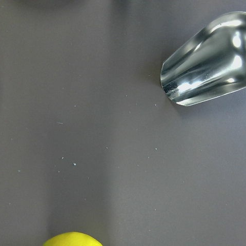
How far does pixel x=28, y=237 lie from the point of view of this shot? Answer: 34.6 centimeters
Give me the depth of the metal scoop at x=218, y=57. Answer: 30.9 centimeters
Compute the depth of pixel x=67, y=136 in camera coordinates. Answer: 34.4 centimeters
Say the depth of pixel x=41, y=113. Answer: 34.6 centimeters
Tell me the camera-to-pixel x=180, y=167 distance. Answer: 33.6 centimeters
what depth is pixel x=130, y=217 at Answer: 33.9 centimeters
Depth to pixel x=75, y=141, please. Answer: 34.4 centimeters
